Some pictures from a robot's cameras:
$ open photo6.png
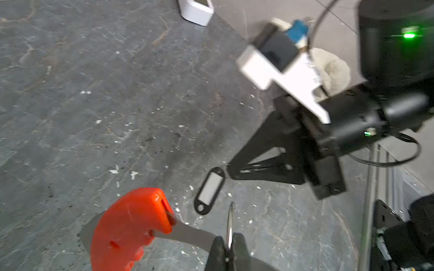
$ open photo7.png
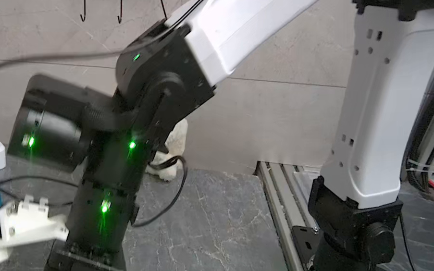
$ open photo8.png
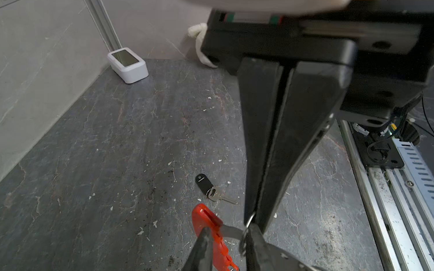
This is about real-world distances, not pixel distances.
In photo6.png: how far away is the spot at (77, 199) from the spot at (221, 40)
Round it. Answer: 48 cm
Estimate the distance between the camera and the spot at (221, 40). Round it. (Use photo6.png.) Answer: 62 cm
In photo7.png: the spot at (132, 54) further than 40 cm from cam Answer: no
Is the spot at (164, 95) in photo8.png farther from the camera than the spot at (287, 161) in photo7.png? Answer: no
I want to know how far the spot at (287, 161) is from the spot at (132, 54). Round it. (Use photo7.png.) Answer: 59 cm
